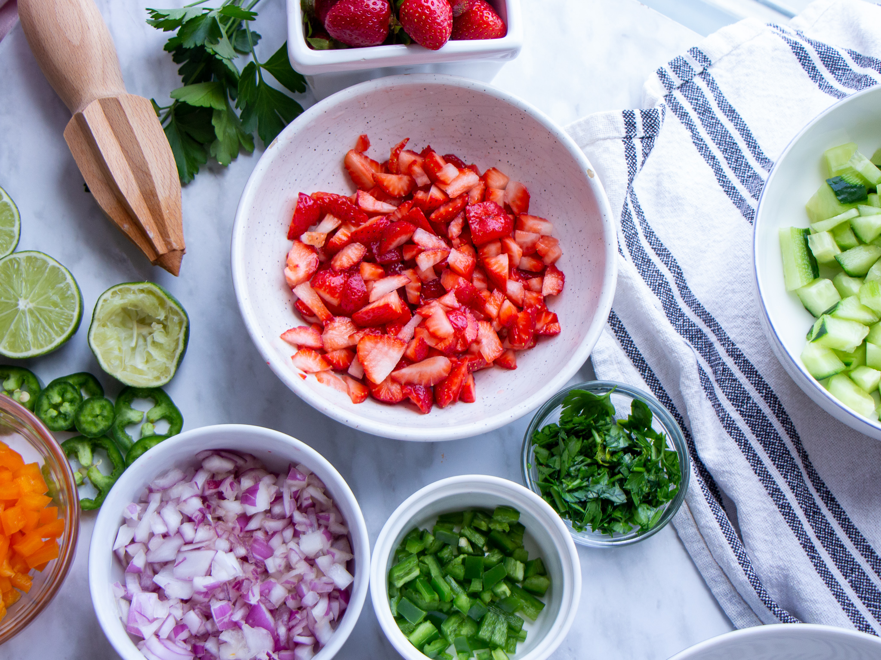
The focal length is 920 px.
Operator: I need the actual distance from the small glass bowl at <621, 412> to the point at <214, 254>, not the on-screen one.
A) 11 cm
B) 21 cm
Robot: B
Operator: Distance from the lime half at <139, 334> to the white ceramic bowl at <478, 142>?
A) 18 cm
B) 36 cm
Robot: A
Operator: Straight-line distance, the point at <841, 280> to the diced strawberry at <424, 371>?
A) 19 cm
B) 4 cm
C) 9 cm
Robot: A
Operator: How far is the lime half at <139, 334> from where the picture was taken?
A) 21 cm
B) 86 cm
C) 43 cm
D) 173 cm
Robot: C
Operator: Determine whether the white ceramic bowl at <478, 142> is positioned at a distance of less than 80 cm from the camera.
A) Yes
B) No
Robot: A
